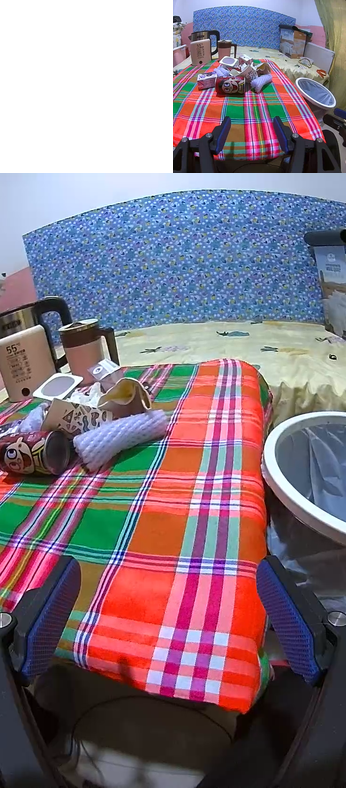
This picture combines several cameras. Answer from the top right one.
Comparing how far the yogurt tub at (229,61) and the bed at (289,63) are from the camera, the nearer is the yogurt tub.
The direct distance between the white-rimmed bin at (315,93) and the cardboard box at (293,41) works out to 1.078m.
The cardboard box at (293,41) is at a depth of 1.210m.
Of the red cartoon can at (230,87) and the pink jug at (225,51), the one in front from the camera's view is the red cartoon can.
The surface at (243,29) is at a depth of 1.308m.
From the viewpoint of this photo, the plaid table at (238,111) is 0.204m away.
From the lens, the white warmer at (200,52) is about 0.408m away.
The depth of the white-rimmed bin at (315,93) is 0.455m.
